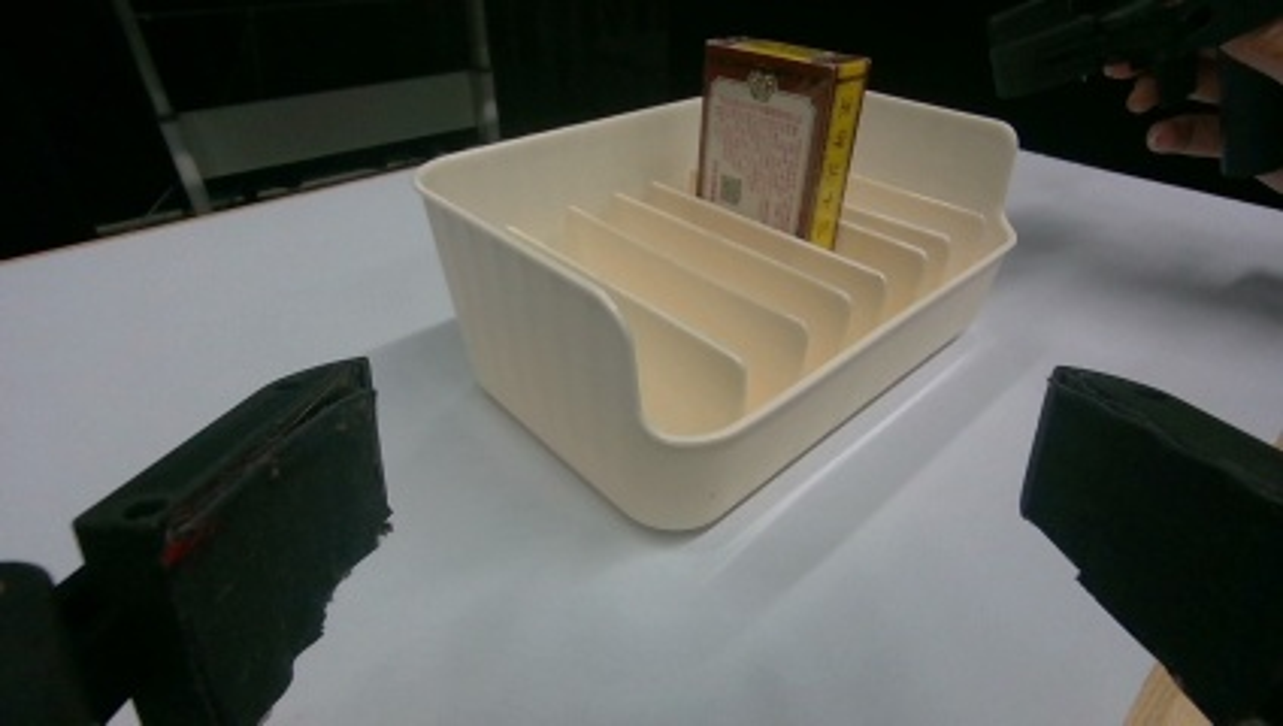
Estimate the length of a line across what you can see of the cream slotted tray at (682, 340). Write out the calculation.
Actual size ≈ 23.5 cm
Edge pixels: (474, 363), (1011, 241)
Size in pixels = √((1011 - 474)² + (363 - 241)²) = 551 px
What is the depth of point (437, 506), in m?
0.229
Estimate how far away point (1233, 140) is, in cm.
31.2
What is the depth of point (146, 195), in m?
1.494
